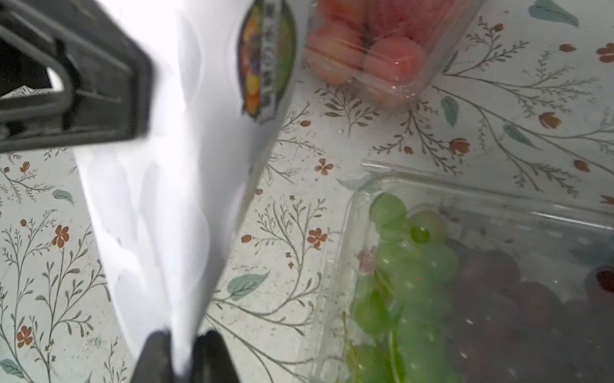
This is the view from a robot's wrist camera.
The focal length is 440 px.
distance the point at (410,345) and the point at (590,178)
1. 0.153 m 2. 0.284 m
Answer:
1.
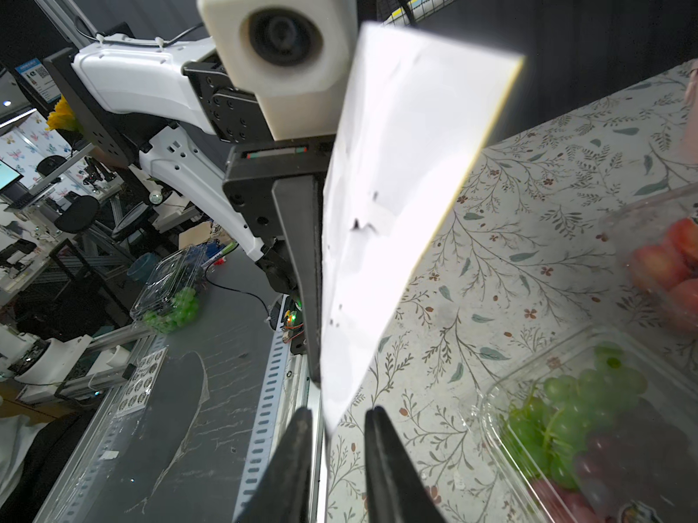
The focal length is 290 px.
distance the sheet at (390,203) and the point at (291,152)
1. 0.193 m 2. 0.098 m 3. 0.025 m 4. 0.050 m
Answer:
2.
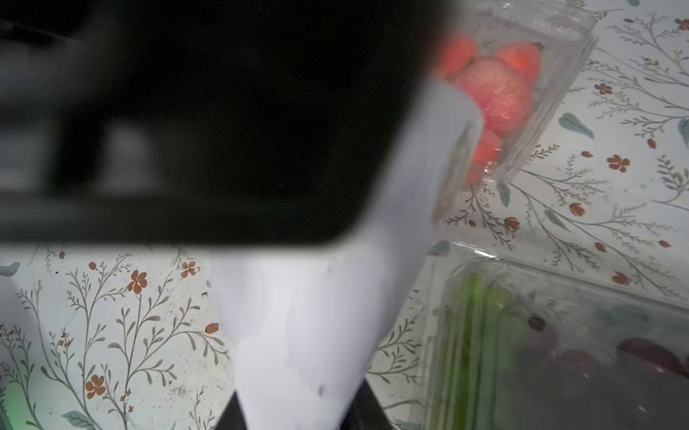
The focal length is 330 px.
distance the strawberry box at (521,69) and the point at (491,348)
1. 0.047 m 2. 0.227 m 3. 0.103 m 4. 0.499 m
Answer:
2.
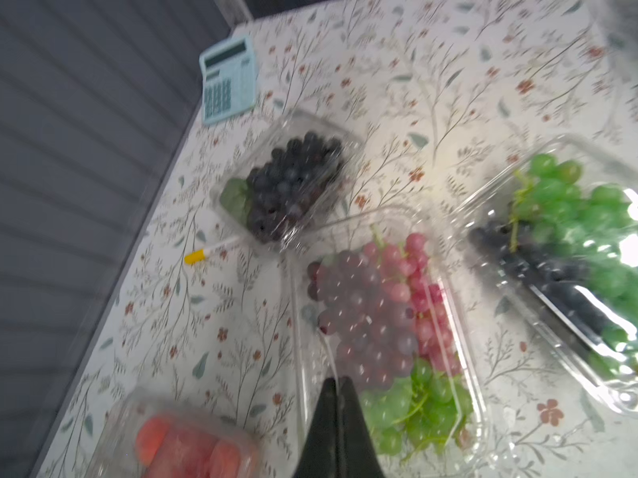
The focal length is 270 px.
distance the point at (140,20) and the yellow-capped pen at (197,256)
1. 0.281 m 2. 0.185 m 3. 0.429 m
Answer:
3.
